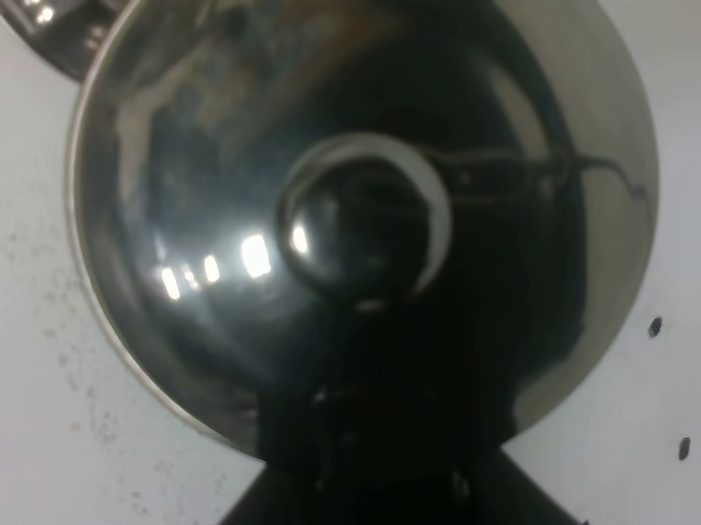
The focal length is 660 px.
1. Depth reading at point (650, 340)? Report lengths in metres. No need to be exact. Answer in a sentence.
The camera sees point (650, 340) at a depth of 0.33 m.
2. Checking: how far is point (55, 206) from my camera right now? Report lengths in metres. No need to be exact. Answer in a sentence.
From where the picture was taken, point (55, 206) is about 0.21 m away.
3. Depth reading at point (648, 43)? Report lengths in metres. No need to be exact. Answer in a sentence.
The distance from the camera to point (648, 43) is 0.30 m.
4. Distance of point (669, 407) from the lens? Report lengths in metres. No need to be exact. Answer in a sentence.
Point (669, 407) has a depth from the camera of 0.34 m.
5. Point (610, 446) and point (42, 375): which one is nearer to the camera? Answer in a sentence.
For point (610, 446) versus point (42, 375), closer to the camera is point (42, 375).
6. Work out how far point (682, 386) is from the camera's viewpoint. Report lengths in metres. No need to be exact. Answer in a sentence.
From the look of it, point (682, 386) is 0.34 m from the camera.
